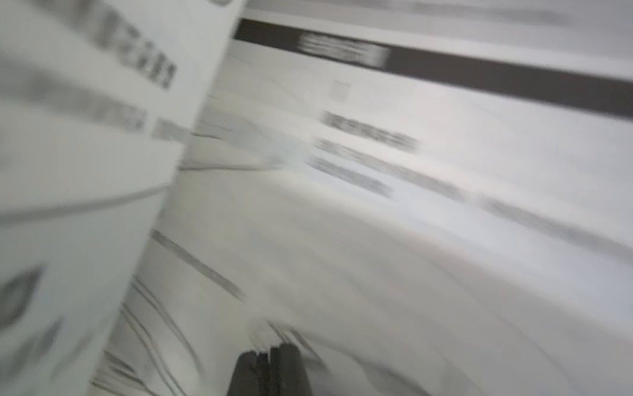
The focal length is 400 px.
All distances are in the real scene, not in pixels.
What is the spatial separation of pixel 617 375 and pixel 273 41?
4.11 inches

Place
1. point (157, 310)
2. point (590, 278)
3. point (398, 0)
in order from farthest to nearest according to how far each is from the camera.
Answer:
point (157, 310)
point (398, 0)
point (590, 278)

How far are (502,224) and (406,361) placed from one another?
0.112 ft

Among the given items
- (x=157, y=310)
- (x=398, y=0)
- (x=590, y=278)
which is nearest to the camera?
(x=590, y=278)

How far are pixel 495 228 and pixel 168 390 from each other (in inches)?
3.88

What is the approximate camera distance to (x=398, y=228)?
3.78 inches

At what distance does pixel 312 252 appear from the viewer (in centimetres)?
10.5

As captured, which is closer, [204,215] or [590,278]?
[590,278]

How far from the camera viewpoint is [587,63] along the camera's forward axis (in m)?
0.084

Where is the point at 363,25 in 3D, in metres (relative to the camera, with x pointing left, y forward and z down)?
(-0.012, 0.105, -0.043)

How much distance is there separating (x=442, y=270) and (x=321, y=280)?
0.029 meters

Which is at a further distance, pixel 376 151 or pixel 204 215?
pixel 204 215

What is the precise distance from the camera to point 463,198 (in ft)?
0.298

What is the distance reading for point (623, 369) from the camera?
7.9 centimetres

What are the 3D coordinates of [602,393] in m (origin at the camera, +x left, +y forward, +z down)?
(-0.049, 0.080, 0.031)

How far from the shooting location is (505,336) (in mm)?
86

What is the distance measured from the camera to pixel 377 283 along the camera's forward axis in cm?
9.7

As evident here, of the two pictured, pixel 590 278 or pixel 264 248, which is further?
pixel 264 248

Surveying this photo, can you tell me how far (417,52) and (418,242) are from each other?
4.3cm

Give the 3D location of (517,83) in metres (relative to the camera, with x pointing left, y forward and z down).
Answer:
(-0.042, 0.088, -0.023)

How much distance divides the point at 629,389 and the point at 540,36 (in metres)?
0.063

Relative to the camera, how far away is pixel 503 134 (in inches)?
3.49

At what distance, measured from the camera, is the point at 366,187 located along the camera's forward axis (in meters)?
0.100
